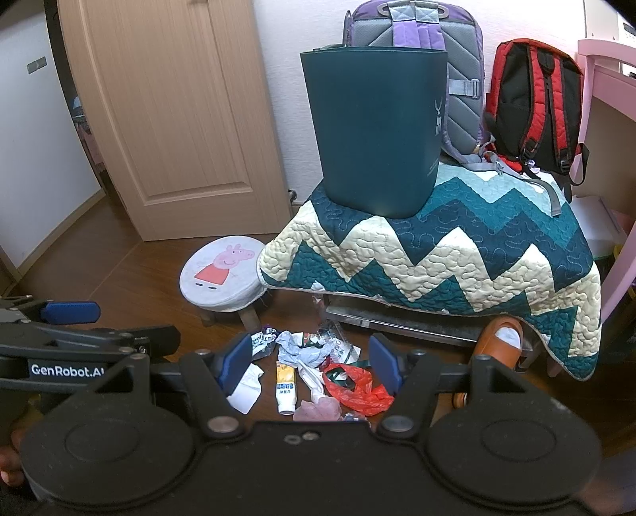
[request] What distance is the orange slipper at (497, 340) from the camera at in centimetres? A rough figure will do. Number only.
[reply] 54
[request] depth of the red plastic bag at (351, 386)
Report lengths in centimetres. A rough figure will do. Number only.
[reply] 65
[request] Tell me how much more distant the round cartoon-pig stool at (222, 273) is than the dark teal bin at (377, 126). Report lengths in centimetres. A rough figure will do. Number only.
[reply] 40
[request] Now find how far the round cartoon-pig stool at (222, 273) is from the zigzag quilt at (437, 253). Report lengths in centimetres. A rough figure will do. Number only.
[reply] 57
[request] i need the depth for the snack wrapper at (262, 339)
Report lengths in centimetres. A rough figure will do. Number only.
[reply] 78
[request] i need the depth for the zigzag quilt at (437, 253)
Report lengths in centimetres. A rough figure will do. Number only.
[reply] 47
